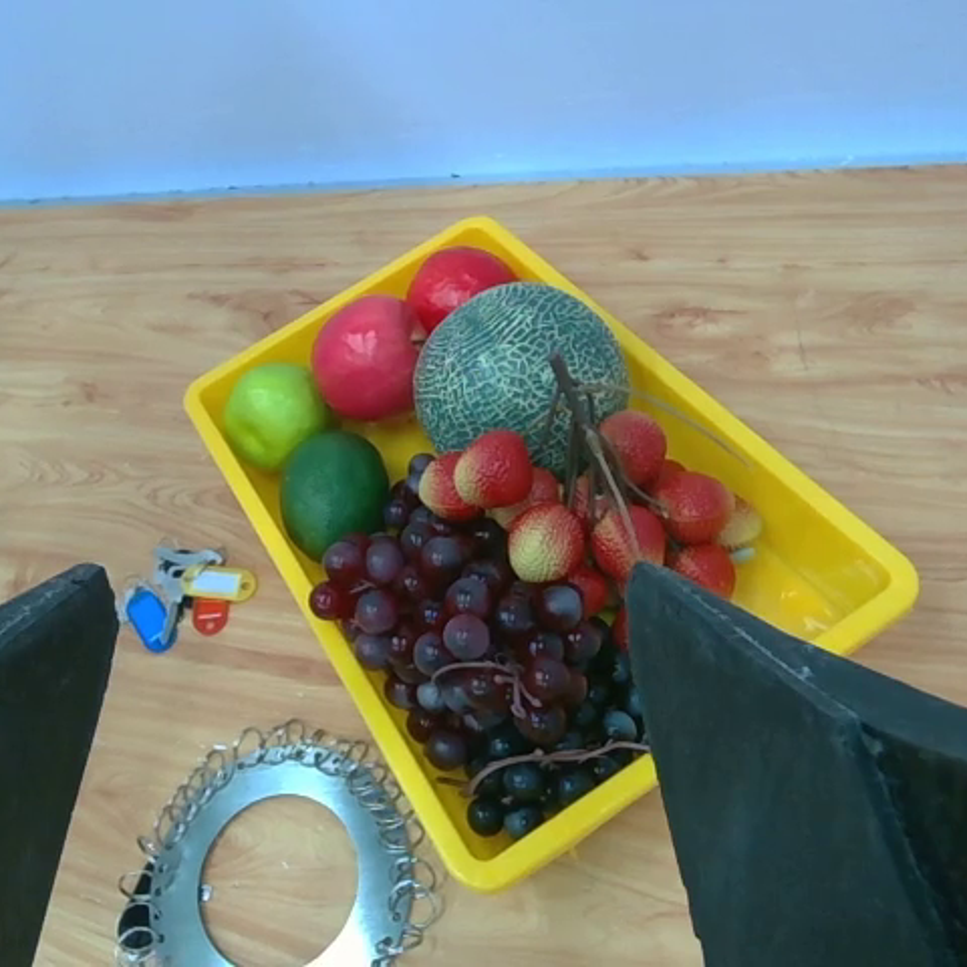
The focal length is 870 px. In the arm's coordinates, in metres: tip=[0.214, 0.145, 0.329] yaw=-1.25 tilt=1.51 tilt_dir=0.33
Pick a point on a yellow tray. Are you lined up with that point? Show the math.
Yellow tray: pixel (826, 583)
Spot straight below the gripper: (545, 914)
Error right in the image ≈ 0.159 m
Error up in the image ≈ 0.140 m
Image right, in the arm's axes = (cos(yaw), sin(yaw)) = (cos(-1.25), sin(-1.25)) = (0.315, -0.949)
Image up, in the arm's axes = (-sin(yaw), cos(yaw)) = (0.949, 0.315)
Move = error right * image right + error up * image up = 0.159 * (0.315, -0.949) + 0.140 * (0.949, 0.315) = (0.183, -0.107) m
New position = tip + move = (0.214, 0.145) + (0.183, -0.107) = (0.397, 0.038) m
Distance to move = sqrt(0.183^2 + (-0.107)^2) = 0.212 m
Lined up (within 0.02 m)? 0.212 >= 0.02, so no
